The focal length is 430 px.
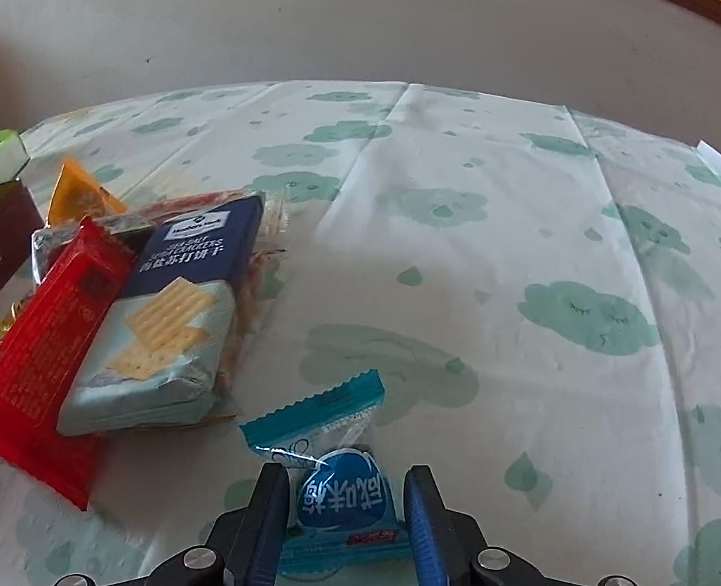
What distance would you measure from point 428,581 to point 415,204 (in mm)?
211

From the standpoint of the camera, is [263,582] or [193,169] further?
[193,169]

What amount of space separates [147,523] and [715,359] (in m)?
0.26

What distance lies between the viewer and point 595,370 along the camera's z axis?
157mm

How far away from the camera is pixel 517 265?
0.21 metres

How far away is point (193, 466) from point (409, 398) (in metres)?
0.08

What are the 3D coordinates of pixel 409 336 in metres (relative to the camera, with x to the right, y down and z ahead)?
(0.020, 0.017, 0.174)

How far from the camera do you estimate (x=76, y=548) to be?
4.17 inches

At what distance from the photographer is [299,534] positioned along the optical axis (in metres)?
0.10

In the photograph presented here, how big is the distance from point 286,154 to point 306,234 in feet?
0.39

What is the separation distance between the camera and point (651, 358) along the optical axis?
161mm

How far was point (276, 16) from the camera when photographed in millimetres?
1011

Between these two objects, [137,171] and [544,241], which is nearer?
[544,241]

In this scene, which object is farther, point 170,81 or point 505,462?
point 170,81

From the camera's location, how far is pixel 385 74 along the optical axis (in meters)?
1.04

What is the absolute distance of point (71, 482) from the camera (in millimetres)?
116

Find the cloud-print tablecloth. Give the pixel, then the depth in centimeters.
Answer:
(587, 309), 18.3 centimeters

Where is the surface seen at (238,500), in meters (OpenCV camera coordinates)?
(-0.039, 0.065, 0.123)

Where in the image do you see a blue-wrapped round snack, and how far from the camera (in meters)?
(342,500), 0.095 meters
